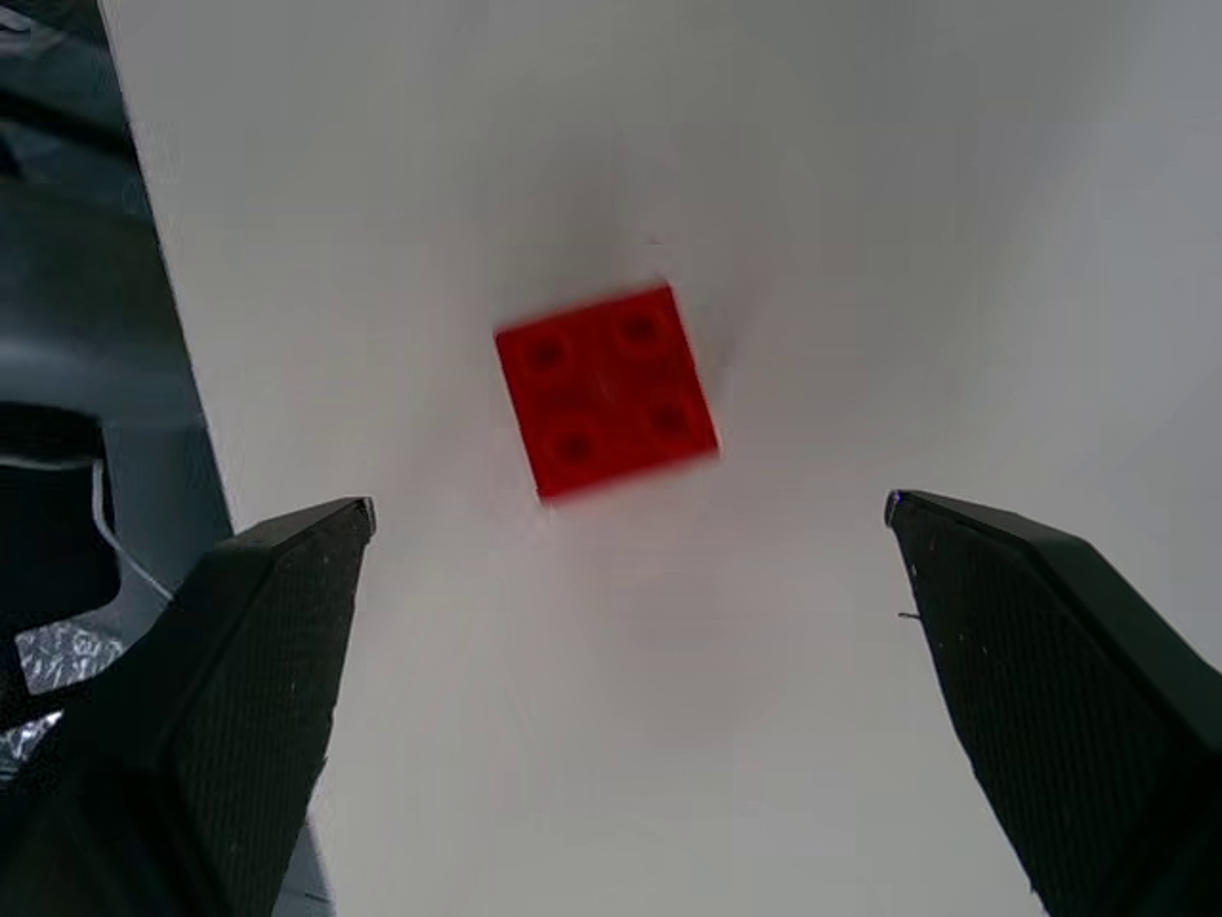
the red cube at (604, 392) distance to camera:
126 mm.
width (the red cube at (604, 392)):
31 mm.
